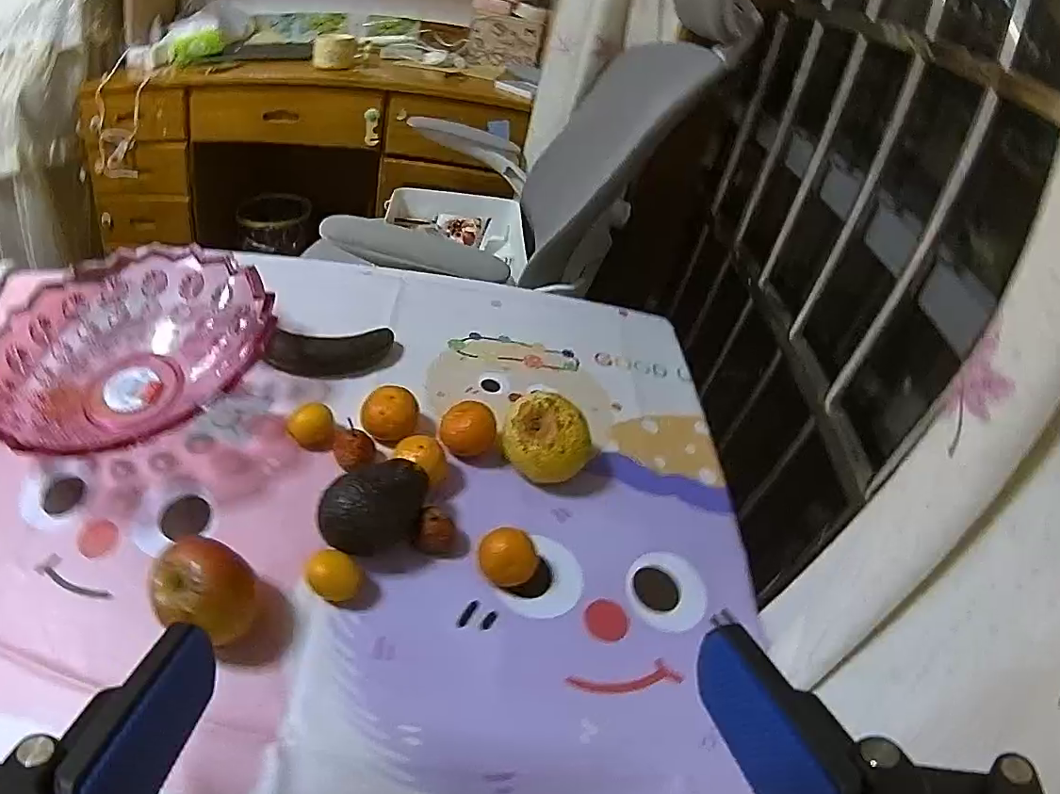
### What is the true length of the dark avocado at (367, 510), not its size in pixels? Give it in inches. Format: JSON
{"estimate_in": 3.1}

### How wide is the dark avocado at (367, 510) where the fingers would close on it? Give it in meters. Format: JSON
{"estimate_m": 0.055}

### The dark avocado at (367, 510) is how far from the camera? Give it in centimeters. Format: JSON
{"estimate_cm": 35.8}

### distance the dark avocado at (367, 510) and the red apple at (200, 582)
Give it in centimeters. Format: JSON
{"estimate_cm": 11.4}

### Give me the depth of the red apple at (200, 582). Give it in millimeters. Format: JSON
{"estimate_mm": 300}

